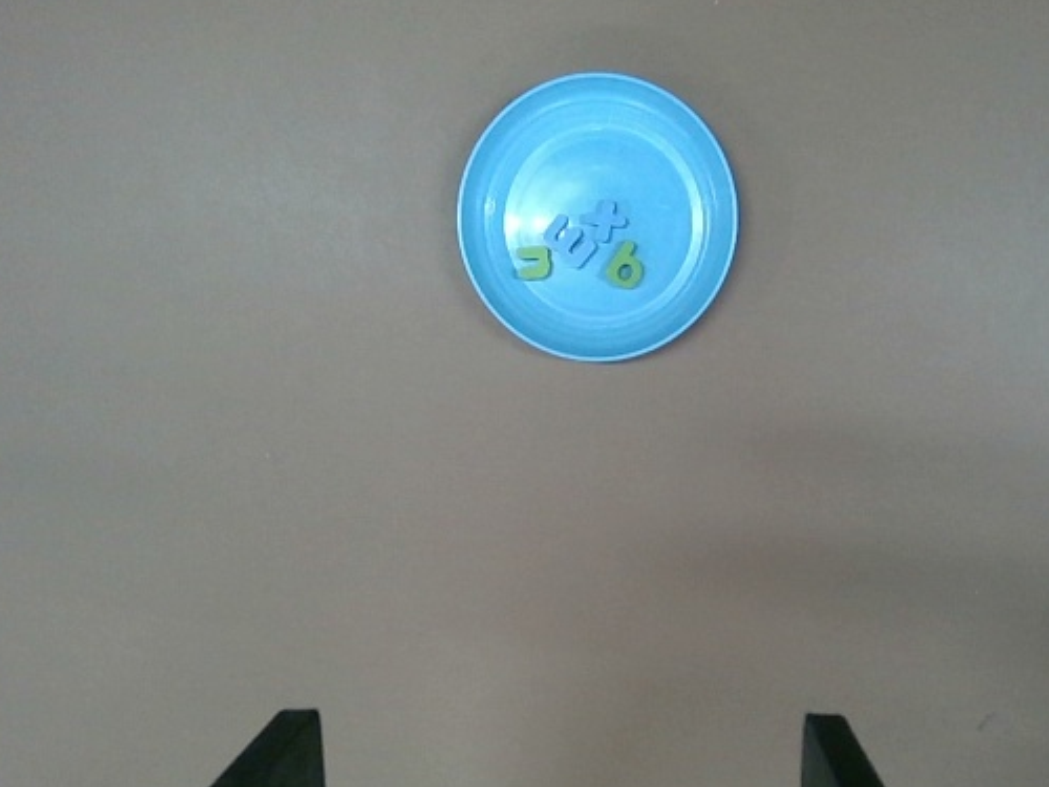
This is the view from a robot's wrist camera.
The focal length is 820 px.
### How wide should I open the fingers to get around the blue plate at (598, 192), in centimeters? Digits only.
20.0

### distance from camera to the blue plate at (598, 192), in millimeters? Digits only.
591

